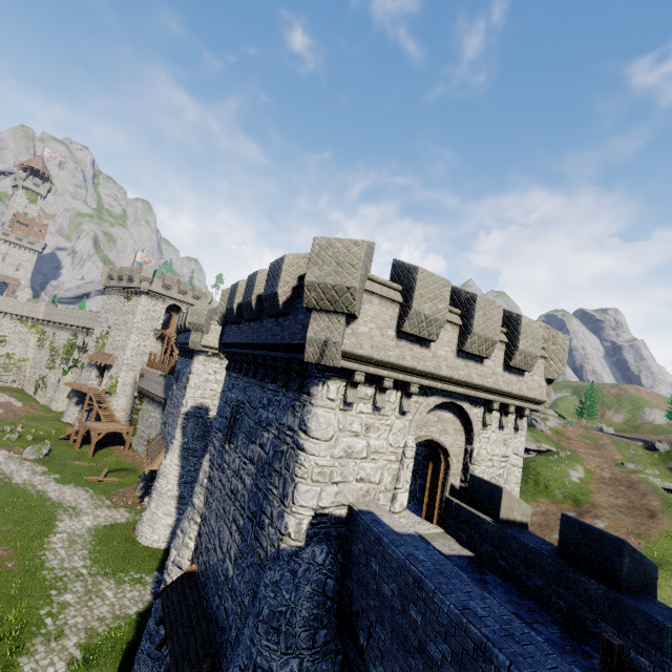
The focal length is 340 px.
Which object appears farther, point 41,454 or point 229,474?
point 41,454

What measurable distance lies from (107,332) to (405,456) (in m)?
51.0

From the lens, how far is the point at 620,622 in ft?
21.2

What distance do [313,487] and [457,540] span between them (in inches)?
211

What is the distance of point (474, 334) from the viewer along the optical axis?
33.8 feet

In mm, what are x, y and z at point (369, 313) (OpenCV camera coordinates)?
(868, -593, 8820)

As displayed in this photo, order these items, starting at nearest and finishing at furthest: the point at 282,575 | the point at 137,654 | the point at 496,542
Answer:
the point at 282,575
the point at 496,542
the point at 137,654

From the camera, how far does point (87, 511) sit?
86.1 feet

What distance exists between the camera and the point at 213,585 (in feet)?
37.9

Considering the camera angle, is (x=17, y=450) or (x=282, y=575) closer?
(x=282, y=575)

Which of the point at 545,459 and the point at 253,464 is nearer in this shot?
the point at 253,464

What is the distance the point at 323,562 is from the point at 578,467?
170 ft

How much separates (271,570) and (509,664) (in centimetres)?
576

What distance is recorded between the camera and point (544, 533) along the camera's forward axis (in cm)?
3156

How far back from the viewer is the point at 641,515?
114ft

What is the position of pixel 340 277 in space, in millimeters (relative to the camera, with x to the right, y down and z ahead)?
(114, -1401, 8078)

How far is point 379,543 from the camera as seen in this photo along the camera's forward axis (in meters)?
7.35

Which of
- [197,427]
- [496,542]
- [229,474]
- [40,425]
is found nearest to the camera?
[496,542]

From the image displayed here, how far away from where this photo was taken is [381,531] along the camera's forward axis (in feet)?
24.5

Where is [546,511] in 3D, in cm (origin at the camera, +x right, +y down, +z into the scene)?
(2265, 1893, 3616)

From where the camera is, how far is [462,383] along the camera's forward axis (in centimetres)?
1076

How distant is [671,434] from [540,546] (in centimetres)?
8390

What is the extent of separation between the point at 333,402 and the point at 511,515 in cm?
625
